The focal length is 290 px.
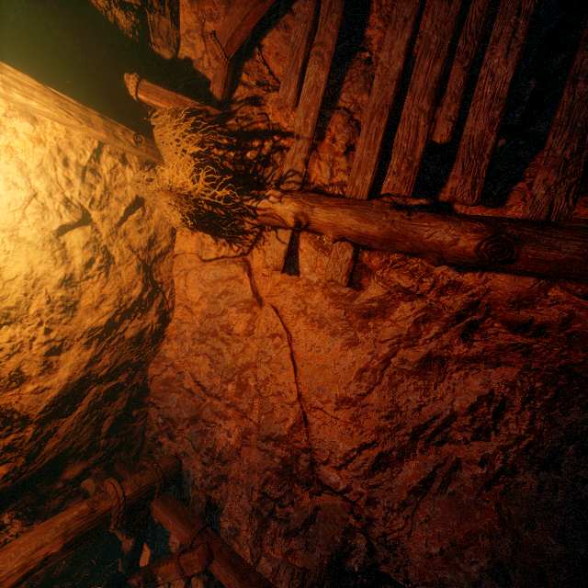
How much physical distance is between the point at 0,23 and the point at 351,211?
8.62 feet

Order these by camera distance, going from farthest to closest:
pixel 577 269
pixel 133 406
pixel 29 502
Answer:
1. pixel 133 406
2. pixel 29 502
3. pixel 577 269

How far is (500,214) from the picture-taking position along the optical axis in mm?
2223

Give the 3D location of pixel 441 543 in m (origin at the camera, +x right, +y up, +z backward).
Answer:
(1.27, -2.14, -2.53)

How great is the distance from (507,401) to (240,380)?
266 centimetres

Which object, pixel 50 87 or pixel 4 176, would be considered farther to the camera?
pixel 4 176

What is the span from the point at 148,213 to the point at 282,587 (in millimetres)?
4119

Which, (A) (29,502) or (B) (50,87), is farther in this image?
(A) (29,502)

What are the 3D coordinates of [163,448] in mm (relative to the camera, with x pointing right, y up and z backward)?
(-1870, -2211, -4199)

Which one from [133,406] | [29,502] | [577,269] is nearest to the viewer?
[577,269]

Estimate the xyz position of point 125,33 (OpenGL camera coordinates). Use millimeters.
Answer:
(-1550, 2395, -2703)

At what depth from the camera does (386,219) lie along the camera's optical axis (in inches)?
84.7

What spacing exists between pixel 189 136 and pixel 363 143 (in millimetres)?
1527

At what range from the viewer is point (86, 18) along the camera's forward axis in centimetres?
247

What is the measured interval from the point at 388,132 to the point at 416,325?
5.51 feet

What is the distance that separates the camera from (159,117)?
277 centimetres

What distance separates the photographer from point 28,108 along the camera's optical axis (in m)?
2.17

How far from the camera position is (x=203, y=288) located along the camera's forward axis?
12.3ft

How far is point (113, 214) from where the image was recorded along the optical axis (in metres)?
3.02

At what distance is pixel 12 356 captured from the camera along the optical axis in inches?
102

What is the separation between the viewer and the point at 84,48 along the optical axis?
8.28 feet

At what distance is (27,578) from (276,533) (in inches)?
85.7

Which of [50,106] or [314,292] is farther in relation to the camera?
[314,292]
